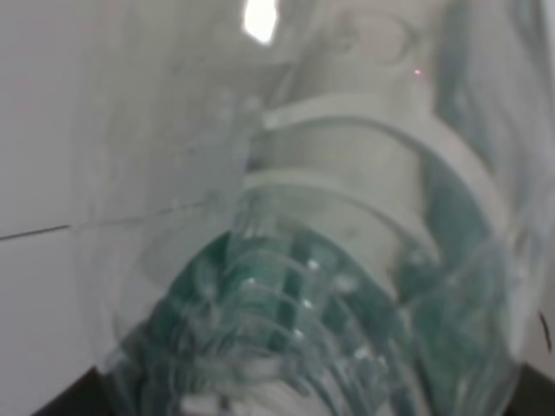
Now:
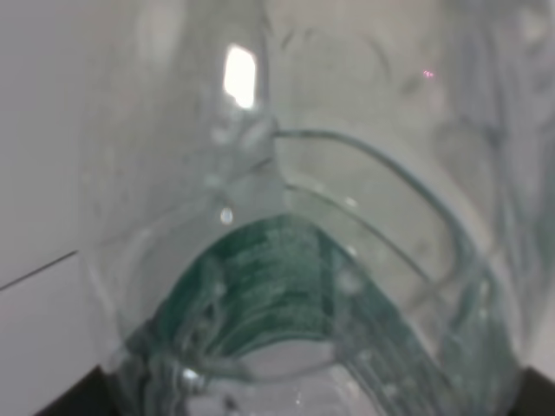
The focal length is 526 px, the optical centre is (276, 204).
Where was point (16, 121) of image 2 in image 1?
out of view
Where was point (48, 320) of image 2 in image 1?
out of view
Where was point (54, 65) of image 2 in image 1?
out of view
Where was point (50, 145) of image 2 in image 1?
out of view
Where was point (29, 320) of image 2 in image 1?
out of view
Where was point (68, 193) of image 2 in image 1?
out of view
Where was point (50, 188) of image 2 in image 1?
out of view
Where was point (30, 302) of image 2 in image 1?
out of view
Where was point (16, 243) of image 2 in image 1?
out of view
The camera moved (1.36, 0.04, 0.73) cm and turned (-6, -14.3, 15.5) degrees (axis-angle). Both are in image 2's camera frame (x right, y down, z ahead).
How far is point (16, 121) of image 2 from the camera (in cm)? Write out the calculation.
Same point in image 1: out of view, so can't triangulate
Estimated depth ≈ 34.0 cm
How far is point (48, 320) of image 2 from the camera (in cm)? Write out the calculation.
Same point in image 1: out of view, so can't triangulate
Estimated depth ≈ 37.1 cm
